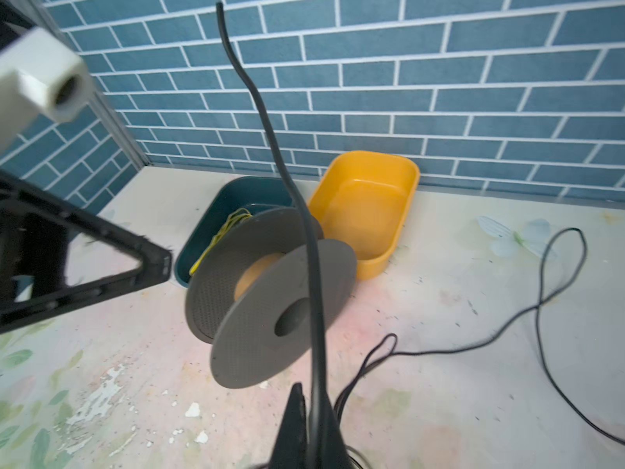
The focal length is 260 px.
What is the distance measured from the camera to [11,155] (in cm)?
53.5

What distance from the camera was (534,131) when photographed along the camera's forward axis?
1.449ft

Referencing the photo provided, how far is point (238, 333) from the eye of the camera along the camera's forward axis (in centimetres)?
23.8

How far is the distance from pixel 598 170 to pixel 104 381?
856 millimetres

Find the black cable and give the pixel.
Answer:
[316,284]

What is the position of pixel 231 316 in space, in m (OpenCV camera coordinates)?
(-0.069, 0.066, 0.221)

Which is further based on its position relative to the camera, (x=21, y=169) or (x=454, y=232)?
(x=21, y=169)

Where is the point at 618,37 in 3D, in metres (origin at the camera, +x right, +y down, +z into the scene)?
(0.372, -0.226, 0.344)

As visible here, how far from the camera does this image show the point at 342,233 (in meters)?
0.495

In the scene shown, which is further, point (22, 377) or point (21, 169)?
point (21, 169)

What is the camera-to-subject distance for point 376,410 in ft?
1.050

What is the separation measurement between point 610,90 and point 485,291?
304mm

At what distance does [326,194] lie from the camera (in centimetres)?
51.8

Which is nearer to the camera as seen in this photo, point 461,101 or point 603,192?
point 461,101

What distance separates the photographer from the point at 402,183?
0.524 meters

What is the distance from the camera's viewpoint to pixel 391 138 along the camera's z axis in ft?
1.716

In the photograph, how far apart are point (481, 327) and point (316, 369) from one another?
36.9 cm

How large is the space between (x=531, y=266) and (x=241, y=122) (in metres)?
0.599
